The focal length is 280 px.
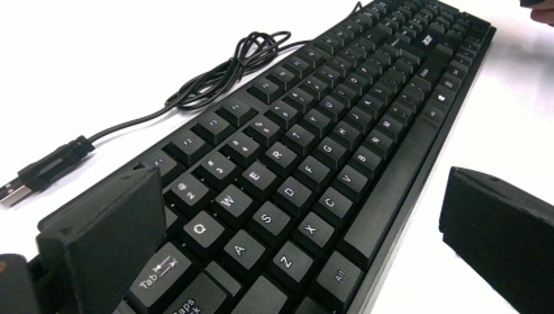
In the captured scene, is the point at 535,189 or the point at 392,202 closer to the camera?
the point at 392,202

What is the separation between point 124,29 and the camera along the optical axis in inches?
9.69

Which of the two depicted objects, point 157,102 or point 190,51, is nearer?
point 157,102

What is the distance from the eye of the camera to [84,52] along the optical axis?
8.57 inches

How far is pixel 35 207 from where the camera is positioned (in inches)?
5.48

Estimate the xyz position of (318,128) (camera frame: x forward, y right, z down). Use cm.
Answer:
(17.3, 2.5, -1.7)

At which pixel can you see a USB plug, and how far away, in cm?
[16, 190], 13.7 cm

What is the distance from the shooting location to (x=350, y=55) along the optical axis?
229 mm

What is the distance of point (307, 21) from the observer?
29.5cm

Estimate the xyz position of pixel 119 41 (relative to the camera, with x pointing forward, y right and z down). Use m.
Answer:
(0.234, -0.131, -0.096)

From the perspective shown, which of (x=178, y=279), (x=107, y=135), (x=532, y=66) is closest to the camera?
(x=178, y=279)

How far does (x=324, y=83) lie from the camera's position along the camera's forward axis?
0.20m

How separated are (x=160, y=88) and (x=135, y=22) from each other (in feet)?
0.32

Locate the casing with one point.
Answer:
(297,196)

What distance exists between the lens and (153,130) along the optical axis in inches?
7.12

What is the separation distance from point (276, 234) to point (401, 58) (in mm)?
196

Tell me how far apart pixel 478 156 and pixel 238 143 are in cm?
17.6

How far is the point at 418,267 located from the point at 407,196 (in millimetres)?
37

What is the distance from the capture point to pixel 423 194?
0.581ft
